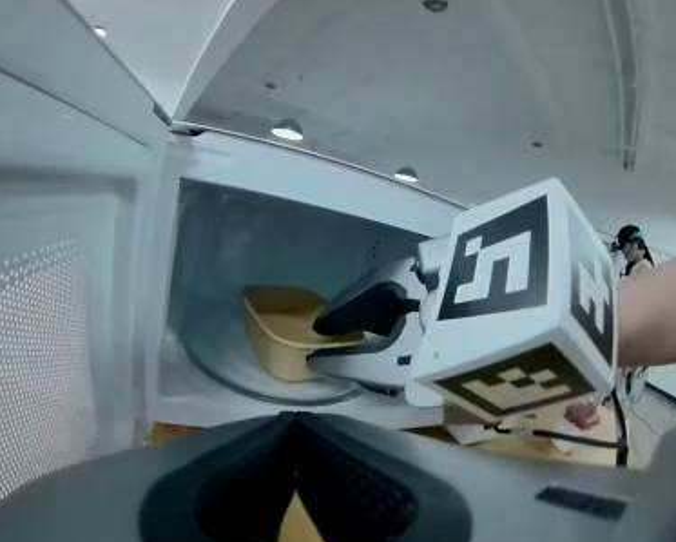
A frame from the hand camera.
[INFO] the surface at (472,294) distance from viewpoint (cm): 11.2
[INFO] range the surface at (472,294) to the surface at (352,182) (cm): 11.4
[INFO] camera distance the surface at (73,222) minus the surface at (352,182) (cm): -12.2
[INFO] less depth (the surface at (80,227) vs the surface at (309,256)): surface at (80,227)
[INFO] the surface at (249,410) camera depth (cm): 21.5
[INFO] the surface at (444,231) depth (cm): 22.9
